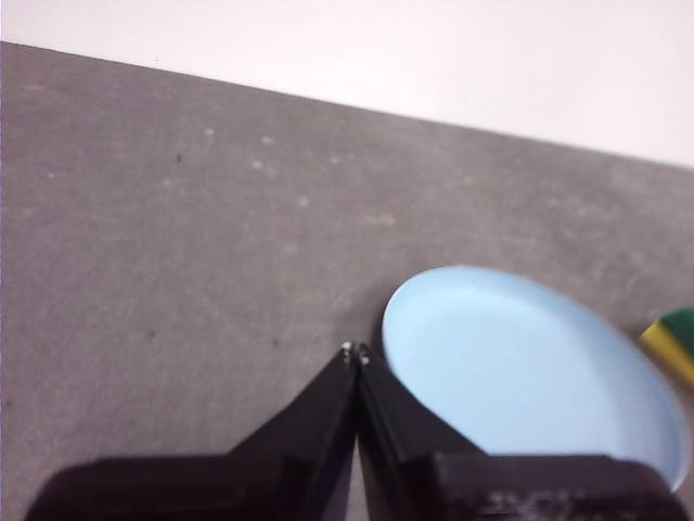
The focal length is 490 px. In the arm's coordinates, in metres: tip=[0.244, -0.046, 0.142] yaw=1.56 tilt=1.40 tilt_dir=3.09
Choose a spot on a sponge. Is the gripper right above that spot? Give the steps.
Sponge: pixel (668, 339)
Where the gripper would land: below the image
Offset right in the image: about 0.290 m
Offset up in the image: about 0.215 m
Image right, in the arm's axes = (cos(yaw), sin(yaw)) = (cos(1.56), sin(1.56)) = (0.011, 1.000)
Image up, in the arm's axes = (-sin(yaw), cos(yaw)) = (-1.000, 0.011)
Move = offset right * image right + offset up * image up = 0.290 * (0.011, 1.000) + 0.215 * (-1.000, 0.011) = (-0.212, 0.292) m
Target = tip + move = (0.244, -0.046) + (-0.212, 0.292) = (0.032, 0.246) m
Distance to move = sqrt((-0.212)^2 + 0.292^2) = 0.361 m
Lined up (within 0.02 m)? 0.361 >= 0.02, so no
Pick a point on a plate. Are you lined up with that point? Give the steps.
Plate: pixel (524, 369)
Where the gripper would land: below the image
Offset right in the image: about 0.153 m
Offset up in the image: about 0.160 m
Image right, in the arm's axes = (cos(yaw), sin(yaw)) = (cos(1.56), sin(1.56)) = (0.011, 1.000)
Image up, in the arm's axes = (-sin(yaw), cos(yaw)) = (-1.000, 0.011)
Move = offset right * image right + offset up * image up = 0.153 * (0.011, 1.000) + 0.160 * (-1.000, 0.011) = (-0.158, 0.155) m
Target = tip + move = (0.244, -0.046) + (-0.158, 0.155) = (0.086, 0.109) m
Distance to move = sqrt((-0.158)^2 + 0.155^2) = 0.221 m
Lined up (within 0.02 m)? 0.221 >= 0.02, so no
